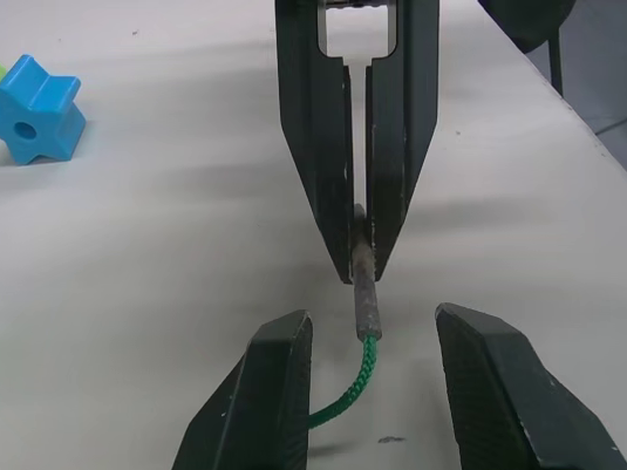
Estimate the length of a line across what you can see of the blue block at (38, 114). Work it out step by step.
Real span ≈ 3.8 cm
Opposite edges: (11, 152), (66, 76)
Span in the image = √((66 - 11)² + (152 - 76)²) = 94 px
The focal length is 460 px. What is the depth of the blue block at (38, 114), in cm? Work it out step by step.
Distance from the camera = focal length × real span / span in the image = 460 × 3.8 / 94 = 18.6 cm
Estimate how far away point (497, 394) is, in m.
0.07
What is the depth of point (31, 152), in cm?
18.2
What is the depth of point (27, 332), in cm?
13.2
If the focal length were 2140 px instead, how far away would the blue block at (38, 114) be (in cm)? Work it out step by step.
Distance from the camera = focal length × real span / span in the image = 2140 × 3.8 / 94 = 86.5 cm
